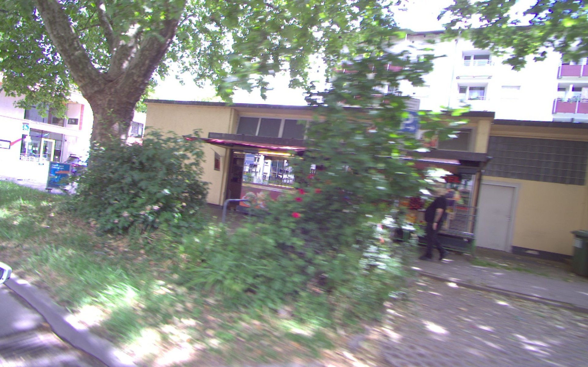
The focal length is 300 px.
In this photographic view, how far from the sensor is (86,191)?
6411 millimetres

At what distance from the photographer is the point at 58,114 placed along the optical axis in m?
13.3

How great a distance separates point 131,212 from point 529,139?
1099 cm

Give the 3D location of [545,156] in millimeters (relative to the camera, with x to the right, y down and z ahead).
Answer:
(7507, -1022, 9079)

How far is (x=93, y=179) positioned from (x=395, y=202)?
6.55 metres

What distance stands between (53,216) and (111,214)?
1657mm

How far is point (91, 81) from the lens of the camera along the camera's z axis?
6.87 m

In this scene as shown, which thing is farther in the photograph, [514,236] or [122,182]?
[514,236]

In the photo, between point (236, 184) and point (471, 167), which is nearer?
point (471, 167)

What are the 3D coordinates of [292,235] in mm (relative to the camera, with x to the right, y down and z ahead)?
(-45, 573, 4126)

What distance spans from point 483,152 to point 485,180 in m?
1.12

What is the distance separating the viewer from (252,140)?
10.5 meters

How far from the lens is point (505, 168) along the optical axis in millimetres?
9482

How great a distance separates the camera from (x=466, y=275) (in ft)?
20.0

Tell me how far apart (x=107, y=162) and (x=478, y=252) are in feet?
31.6

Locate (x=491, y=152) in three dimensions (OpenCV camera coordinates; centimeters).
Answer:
(626, -122, 964)

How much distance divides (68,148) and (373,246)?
133 feet

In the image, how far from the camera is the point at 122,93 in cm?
704

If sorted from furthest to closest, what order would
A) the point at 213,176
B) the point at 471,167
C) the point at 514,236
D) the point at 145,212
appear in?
the point at 213,176, the point at 514,236, the point at 471,167, the point at 145,212

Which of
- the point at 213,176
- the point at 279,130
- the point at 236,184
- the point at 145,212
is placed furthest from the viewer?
the point at 236,184

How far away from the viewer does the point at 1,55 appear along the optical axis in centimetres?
840

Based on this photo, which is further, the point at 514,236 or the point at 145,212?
the point at 514,236

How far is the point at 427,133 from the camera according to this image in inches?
168
